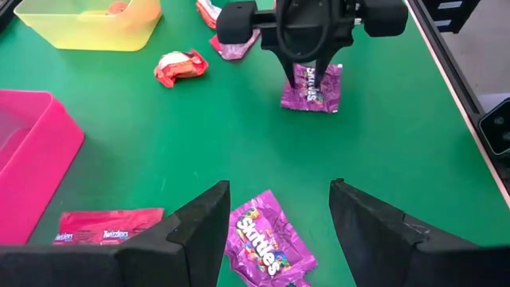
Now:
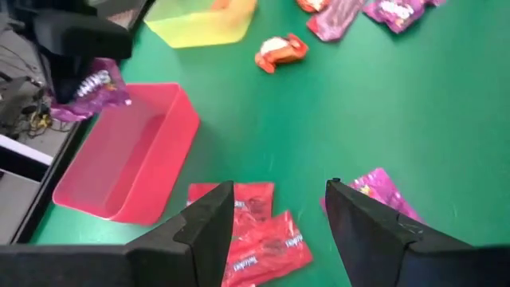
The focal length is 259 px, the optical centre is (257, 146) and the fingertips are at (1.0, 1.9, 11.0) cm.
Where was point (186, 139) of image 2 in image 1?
[65, 157]
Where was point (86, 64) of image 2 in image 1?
out of view
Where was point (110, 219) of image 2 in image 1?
out of view
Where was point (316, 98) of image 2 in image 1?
[214, 116]
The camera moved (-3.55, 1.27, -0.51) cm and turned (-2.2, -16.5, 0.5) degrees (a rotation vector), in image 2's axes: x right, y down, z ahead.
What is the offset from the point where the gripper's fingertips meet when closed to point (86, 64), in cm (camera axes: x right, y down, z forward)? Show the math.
Match in image 1: out of view, so can't triangulate
Estimated depth ≈ 25.8 cm
Right of the camera ≈ -17.3 cm
Down from the camera ≈ -8.2 cm
Offset = (right, down, depth) - fingertips = (-17.3, -8.2, 25.8) - (1.0, 1.9, 11.0) = (-18.3, -10.1, 14.8) cm
Between the fingers? no
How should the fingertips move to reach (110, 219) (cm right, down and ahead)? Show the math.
Match in image 1: out of view, so can't triangulate
Estimated depth ≈ 26.6 cm
Right of the camera ≈ -15.3 cm
Down from the camera ≈ 7.6 cm
Offset = (right, down, depth) - fingertips = (-15.3, 7.6, 26.6) - (1.0, 1.9, 11.0) = (-16.3, 5.7, 15.6) cm
Between the fingers? no
